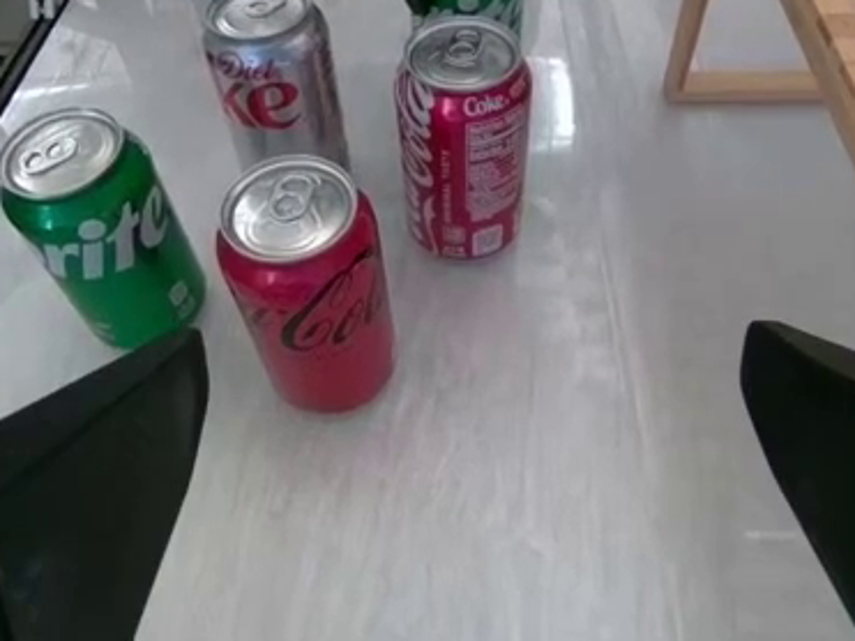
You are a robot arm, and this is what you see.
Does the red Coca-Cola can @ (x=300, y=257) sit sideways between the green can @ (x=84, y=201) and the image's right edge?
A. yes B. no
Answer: A.
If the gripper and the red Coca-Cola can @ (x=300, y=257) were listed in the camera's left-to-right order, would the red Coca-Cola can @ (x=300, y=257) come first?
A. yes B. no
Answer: A.
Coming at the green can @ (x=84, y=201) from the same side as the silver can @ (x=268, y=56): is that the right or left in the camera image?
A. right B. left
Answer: A.
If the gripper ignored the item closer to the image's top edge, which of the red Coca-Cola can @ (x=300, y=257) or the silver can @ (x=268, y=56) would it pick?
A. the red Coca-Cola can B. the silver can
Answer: A.
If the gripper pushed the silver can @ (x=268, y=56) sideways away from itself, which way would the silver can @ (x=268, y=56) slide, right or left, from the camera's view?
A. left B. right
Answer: A.
